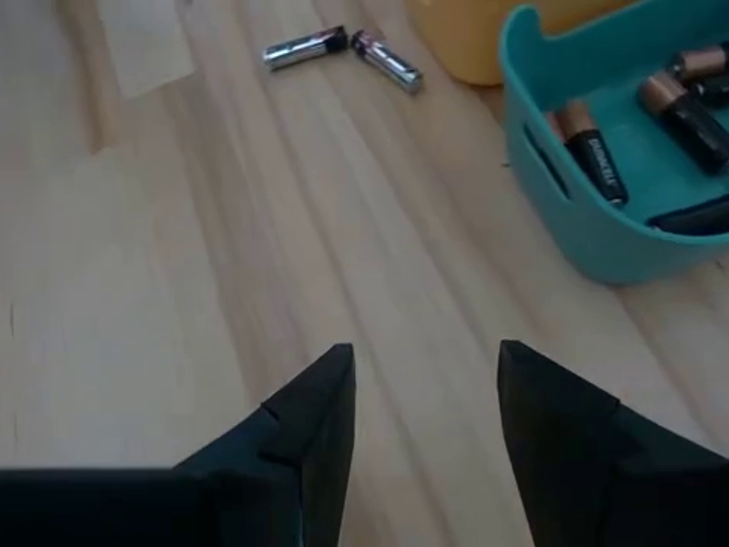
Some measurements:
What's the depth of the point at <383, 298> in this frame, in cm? Approx. 19.9 centimetres
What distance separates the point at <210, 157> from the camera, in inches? Approx. 9.4 inches
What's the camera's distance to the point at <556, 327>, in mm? Approx. 185 millimetres
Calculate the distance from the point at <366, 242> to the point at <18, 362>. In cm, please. Approx. 15.7 centimetres
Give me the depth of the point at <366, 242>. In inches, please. Approx. 8.2 inches
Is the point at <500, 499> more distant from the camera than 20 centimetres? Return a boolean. False
